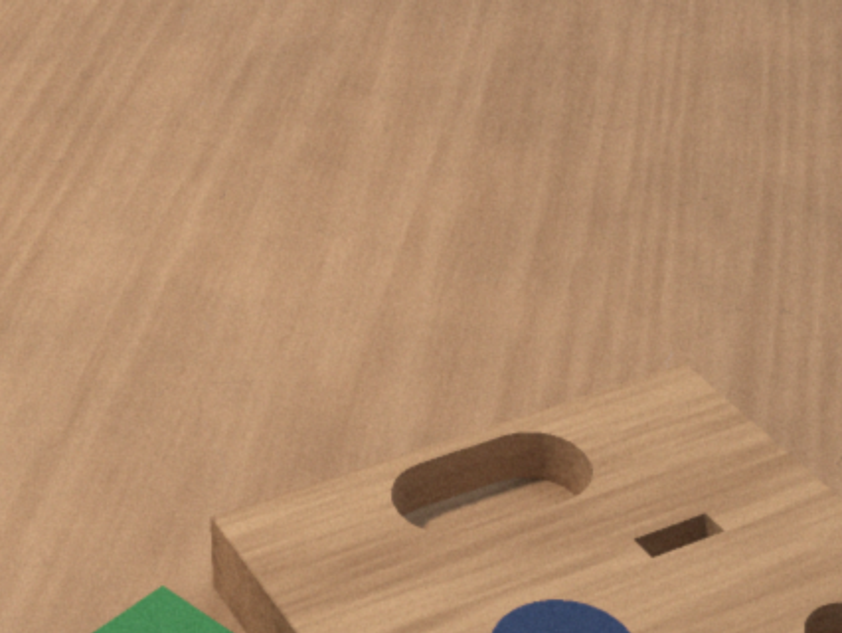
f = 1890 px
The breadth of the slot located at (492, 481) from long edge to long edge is 3 cm.
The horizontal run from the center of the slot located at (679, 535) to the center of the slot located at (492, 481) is 5 cm.
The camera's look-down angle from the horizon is 34°.
